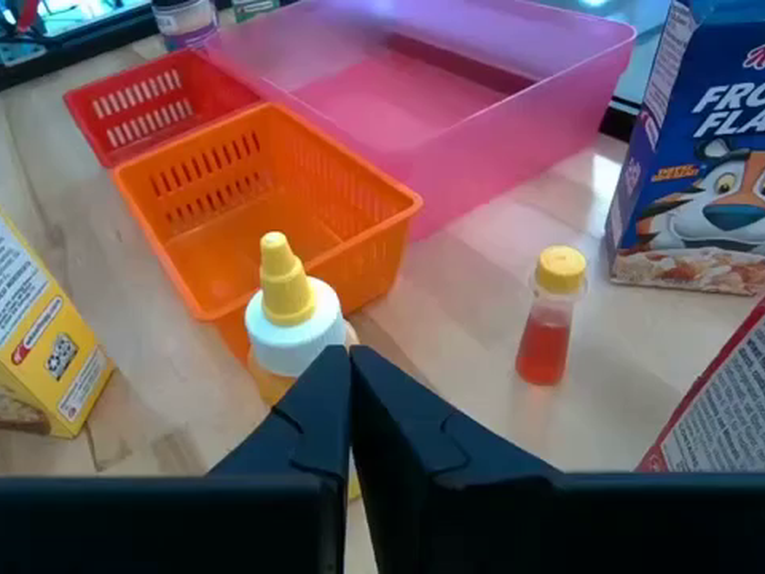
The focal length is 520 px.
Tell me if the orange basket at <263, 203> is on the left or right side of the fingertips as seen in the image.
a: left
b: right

a

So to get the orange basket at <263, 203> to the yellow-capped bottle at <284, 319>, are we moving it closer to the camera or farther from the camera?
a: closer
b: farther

a

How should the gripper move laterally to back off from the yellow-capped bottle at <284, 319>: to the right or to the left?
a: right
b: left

a

